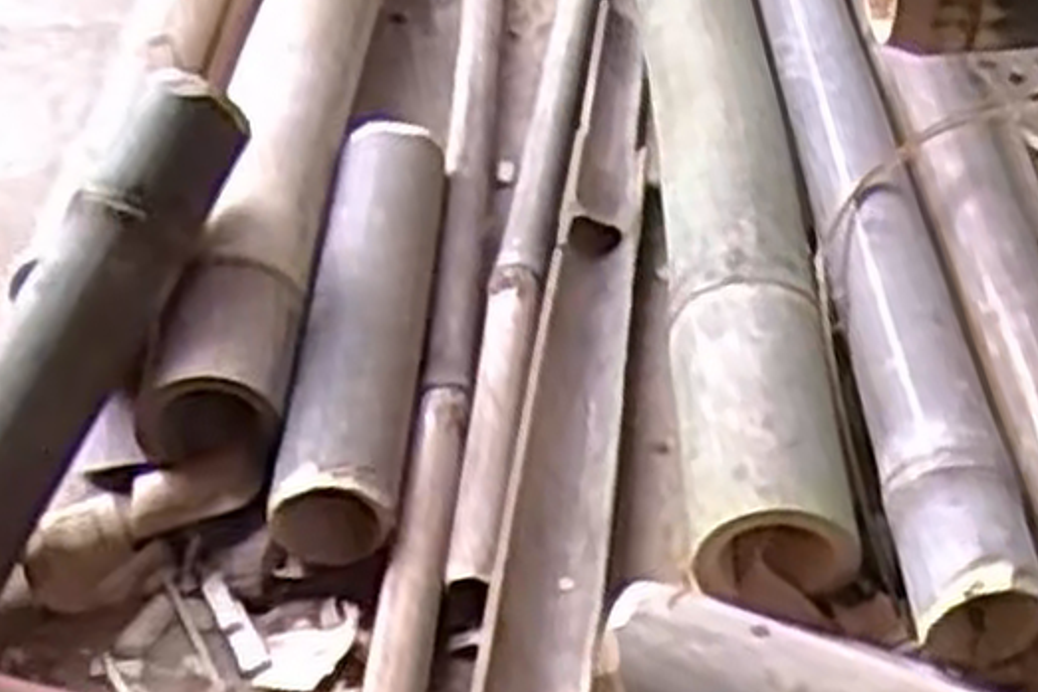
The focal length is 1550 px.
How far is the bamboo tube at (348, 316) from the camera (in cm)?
78.0
